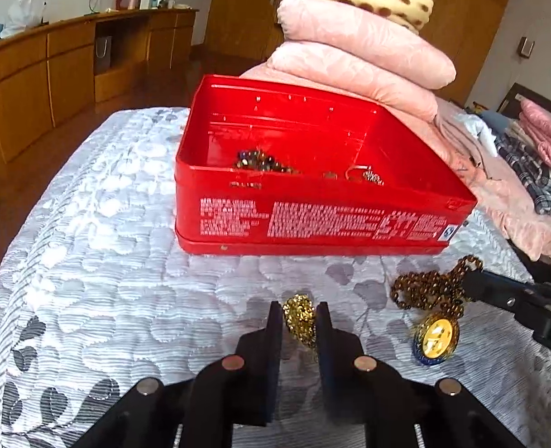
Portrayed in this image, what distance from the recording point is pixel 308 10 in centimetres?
71.4

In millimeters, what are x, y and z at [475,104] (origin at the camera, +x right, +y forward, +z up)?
(1895, 2017, 1216)

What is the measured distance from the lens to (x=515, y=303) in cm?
11.1

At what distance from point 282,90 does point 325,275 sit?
25.2cm

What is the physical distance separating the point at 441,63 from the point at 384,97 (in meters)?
0.260

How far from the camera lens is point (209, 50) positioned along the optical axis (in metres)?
3.413

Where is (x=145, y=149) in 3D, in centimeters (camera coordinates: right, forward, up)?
(-14.4, 27.6, 8.3)

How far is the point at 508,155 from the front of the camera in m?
0.911

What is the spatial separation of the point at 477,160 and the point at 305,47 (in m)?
0.693

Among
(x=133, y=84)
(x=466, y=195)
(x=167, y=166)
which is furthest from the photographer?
(x=133, y=84)

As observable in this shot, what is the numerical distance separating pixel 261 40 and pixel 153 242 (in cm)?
393.7

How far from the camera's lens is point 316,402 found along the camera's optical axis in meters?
0.126

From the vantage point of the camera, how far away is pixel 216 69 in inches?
97.72

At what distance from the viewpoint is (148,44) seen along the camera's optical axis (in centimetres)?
167.2

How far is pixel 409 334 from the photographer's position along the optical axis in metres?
0.169

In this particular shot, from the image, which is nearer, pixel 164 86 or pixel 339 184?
pixel 339 184

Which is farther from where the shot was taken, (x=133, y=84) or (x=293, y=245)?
(x=133, y=84)

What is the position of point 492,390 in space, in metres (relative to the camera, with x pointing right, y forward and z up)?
(0.165, 0.135, -0.125)

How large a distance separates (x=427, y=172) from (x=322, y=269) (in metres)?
0.177

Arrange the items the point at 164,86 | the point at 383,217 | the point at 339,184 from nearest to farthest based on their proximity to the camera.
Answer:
the point at 339,184 < the point at 383,217 < the point at 164,86

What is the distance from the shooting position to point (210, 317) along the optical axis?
0.155 m

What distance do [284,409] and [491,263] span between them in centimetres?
28.3

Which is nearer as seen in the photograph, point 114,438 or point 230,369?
point 114,438
